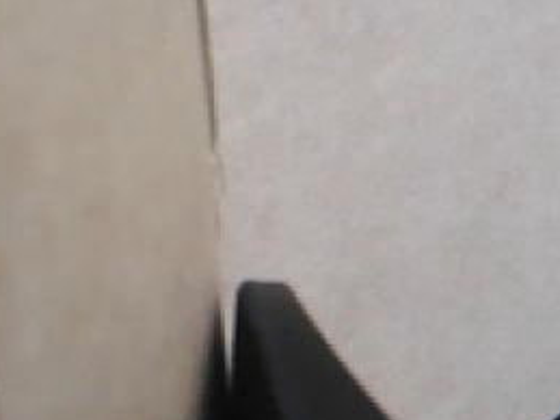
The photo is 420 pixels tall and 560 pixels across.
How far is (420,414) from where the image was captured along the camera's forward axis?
224 millimetres

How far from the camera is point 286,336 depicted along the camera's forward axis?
0.104 m

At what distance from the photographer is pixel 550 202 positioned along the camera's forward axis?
240 mm

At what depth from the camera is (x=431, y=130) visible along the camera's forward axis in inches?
7.72

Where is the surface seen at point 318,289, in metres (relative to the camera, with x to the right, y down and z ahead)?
(0.006, 0.013, 0.185)

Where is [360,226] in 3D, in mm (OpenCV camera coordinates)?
(14, 3, 188)

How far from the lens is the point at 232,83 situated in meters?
0.153

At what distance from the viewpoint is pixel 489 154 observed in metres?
0.215

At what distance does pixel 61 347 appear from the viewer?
0.075 metres

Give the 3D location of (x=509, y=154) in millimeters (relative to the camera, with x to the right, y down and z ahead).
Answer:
(46, -11, 221)

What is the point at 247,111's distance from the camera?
0.516ft

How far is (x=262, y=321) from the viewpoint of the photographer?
0.352 ft
